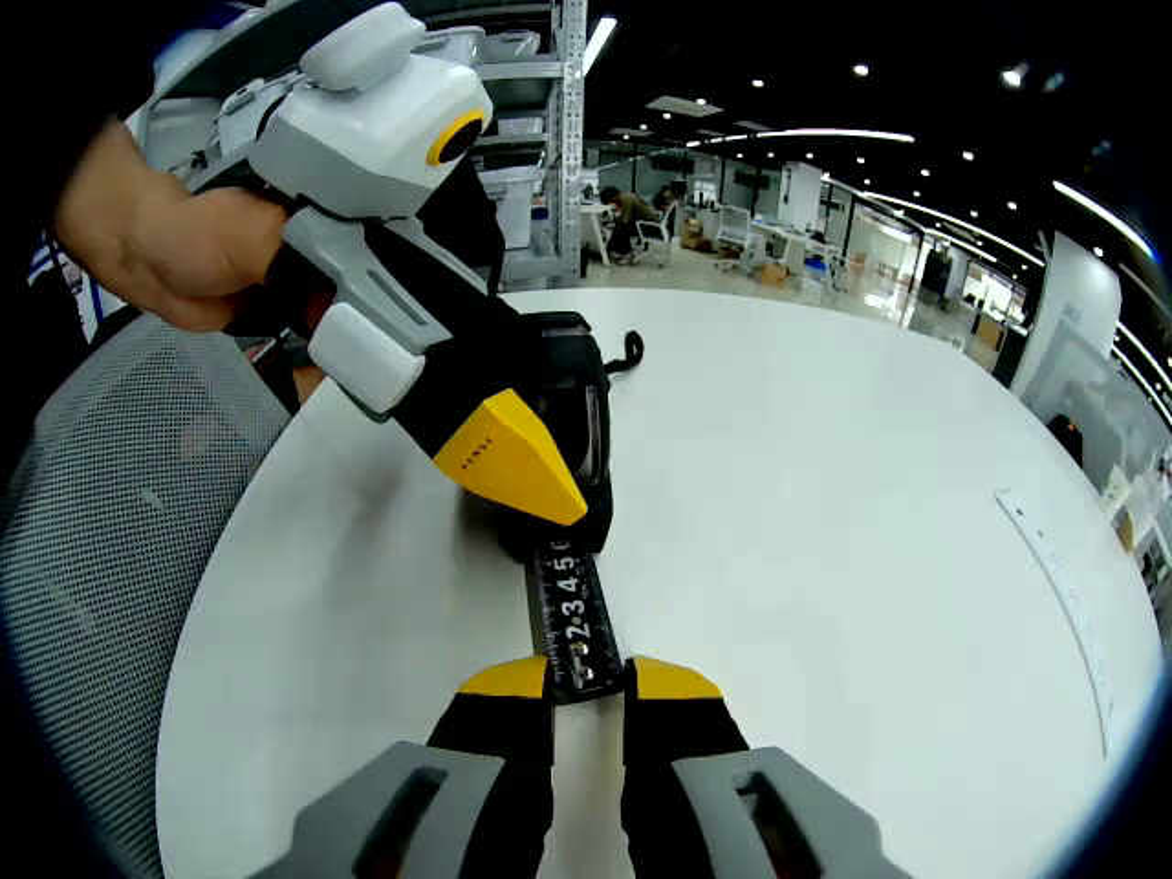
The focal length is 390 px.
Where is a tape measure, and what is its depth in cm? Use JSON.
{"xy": [575, 636], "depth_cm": 11.8}
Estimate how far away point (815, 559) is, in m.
0.165
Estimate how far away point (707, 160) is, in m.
4.382
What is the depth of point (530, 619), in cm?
14.4
